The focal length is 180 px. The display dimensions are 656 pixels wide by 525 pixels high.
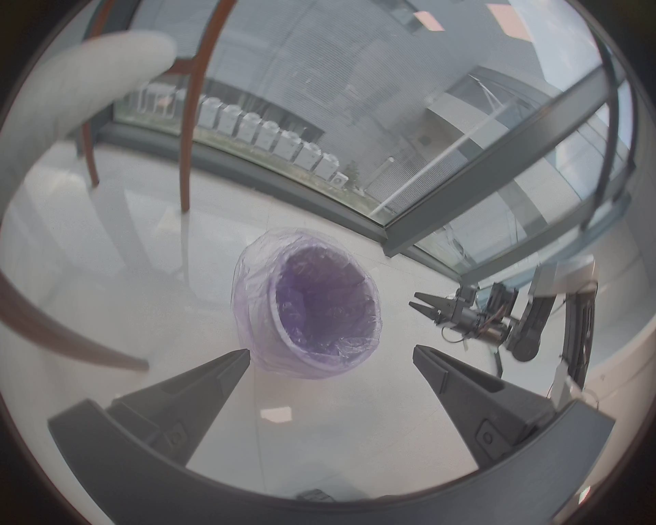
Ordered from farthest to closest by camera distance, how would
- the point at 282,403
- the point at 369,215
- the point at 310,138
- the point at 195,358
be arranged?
the point at 369,215, the point at 310,138, the point at 282,403, the point at 195,358

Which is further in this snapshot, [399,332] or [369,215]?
[369,215]

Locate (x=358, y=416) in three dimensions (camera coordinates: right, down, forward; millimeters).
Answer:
(94, 482, 442)

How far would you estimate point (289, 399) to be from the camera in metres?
0.370

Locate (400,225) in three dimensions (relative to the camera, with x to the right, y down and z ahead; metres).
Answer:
(0.378, -0.198, 0.877)

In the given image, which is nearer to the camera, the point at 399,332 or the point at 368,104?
the point at 368,104

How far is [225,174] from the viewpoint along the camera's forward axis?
52.0 centimetres

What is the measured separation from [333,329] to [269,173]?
1.934 feet

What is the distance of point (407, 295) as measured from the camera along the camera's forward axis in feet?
2.957

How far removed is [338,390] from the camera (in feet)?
1.486

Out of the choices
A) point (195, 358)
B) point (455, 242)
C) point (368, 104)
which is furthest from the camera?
point (455, 242)

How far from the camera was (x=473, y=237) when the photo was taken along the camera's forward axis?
1114 mm

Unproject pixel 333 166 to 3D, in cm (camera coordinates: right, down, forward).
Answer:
(1.9, -37.8, 64.1)

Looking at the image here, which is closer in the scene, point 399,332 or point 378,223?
point 399,332

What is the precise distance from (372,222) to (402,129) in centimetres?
47.4

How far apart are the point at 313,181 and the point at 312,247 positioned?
0.488m

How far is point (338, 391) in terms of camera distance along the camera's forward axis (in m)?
0.451

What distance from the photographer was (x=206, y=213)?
0.449 metres

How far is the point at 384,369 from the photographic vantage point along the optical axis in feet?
1.910

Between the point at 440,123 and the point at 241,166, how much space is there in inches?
29.17

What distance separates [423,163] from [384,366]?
2.720ft

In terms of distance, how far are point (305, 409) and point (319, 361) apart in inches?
11.64

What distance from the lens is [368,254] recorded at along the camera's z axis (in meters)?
0.843
